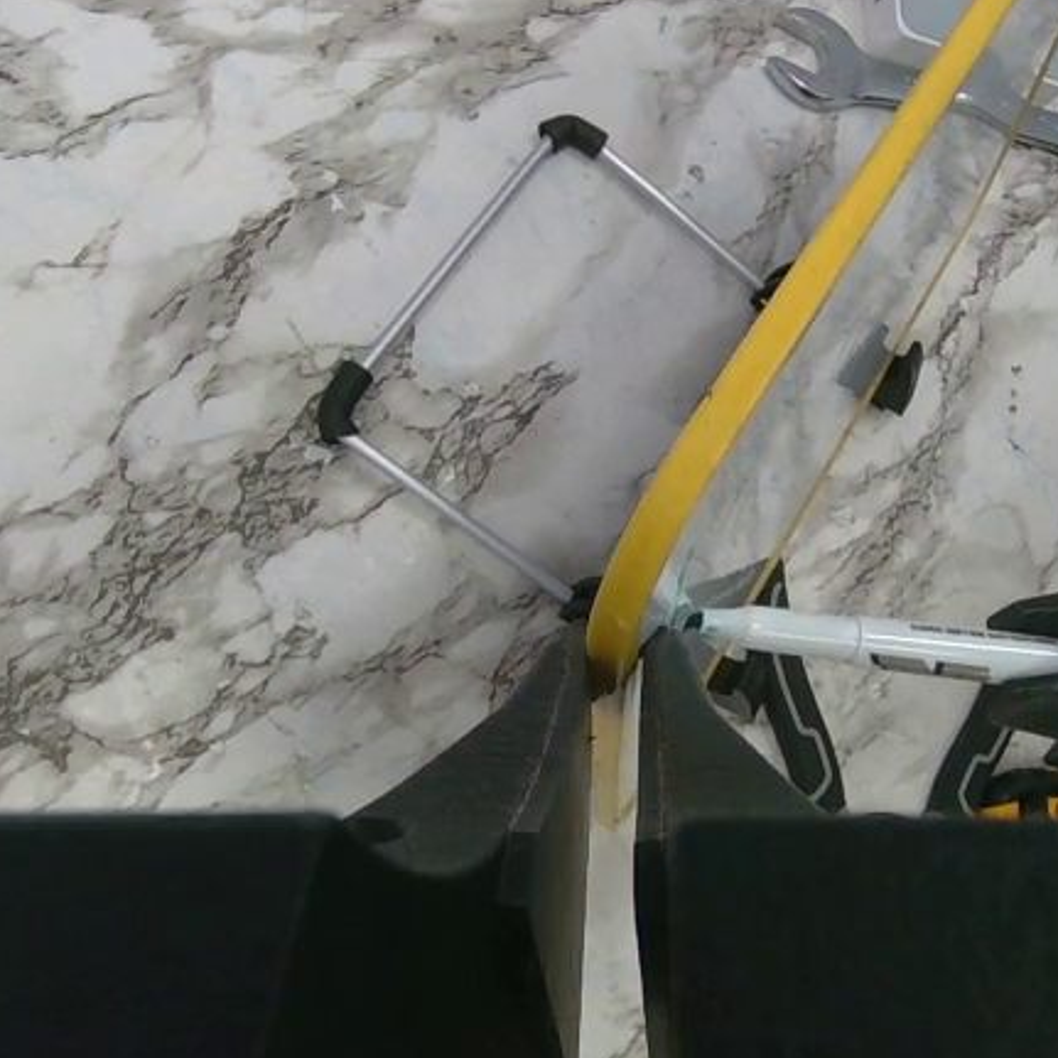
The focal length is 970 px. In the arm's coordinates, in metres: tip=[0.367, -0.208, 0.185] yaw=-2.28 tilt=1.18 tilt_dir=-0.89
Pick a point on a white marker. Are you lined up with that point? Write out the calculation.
White marker: pixel (970, 654)
Spot straight below the gripper: (435, 723)
Offset right in the image ≈ 0.071 m
Offset up in the image ≈ 0.004 m
Image right, in the arm's axes = (cos(yaw), sin(yaw)) = (cos(-2.28), sin(-2.28)) = (-0.651, -0.759)
Image up, in the arm's axes = (-sin(yaw), cos(yaw)) = (0.759, -0.651)
Move = offset right · image right + offset up · image up = 0.071 · (-0.651, -0.759) + 0.004 · (0.759, -0.651) = (-0.043, -0.056) m
Target = tip + move = (0.367, -0.208) + (-0.043, -0.056) = (0.324, -0.264) m
Distance to move = √((-0.043)² + (-0.056)²) = 0.071 m
Lined up (within 0.02 m)? 0.071 ≥ 0.02, so no
